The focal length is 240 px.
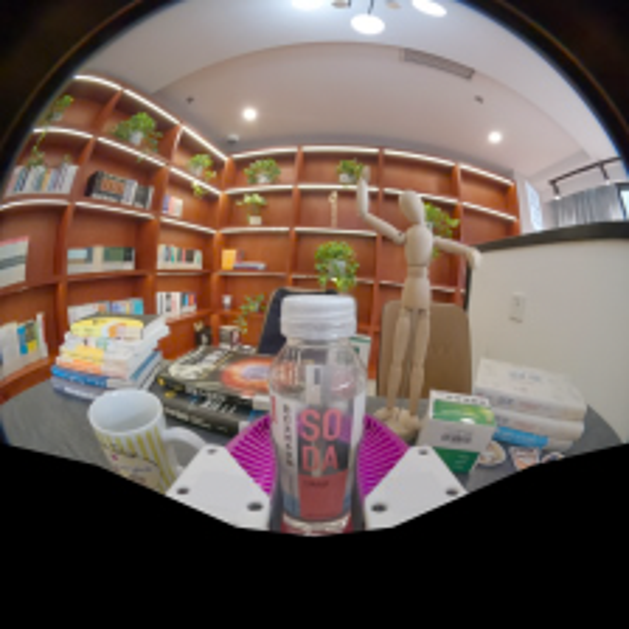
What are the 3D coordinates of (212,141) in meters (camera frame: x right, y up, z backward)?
(-1.003, 1.652, -1.763)

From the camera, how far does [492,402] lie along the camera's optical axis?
25.8 cm

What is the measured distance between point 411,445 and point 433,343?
68.3cm

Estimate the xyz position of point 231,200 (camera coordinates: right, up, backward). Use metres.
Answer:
(-0.923, 1.229, -2.374)

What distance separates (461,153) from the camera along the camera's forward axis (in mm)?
1744

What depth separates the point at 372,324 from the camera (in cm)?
223.9

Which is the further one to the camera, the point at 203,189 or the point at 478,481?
the point at 203,189

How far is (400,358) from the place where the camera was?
0.981 ft

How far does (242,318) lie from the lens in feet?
7.74

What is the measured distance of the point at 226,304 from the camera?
8.232 feet

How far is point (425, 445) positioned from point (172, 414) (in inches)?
13.14

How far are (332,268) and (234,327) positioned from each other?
1.22 meters

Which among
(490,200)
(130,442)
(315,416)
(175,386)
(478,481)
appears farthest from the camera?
(490,200)

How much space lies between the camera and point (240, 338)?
2542 millimetres

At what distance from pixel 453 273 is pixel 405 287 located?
7.200 ft

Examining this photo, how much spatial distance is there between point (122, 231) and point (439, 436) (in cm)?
206.6

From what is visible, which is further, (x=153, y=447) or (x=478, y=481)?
(x=478, y=481)

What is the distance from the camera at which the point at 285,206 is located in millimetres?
2299

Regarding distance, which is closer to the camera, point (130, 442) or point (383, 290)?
point (130, 442)

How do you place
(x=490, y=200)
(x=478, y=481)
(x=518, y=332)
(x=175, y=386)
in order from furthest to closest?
(x=490, y=200)
(x=518, y=332)
(x=175, y=386)
(x=478, y=481)

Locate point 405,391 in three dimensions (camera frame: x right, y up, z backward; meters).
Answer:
(0.341, -0.299, -0.858)

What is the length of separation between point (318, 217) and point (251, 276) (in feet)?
3.01

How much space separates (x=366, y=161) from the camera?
6.883 ft
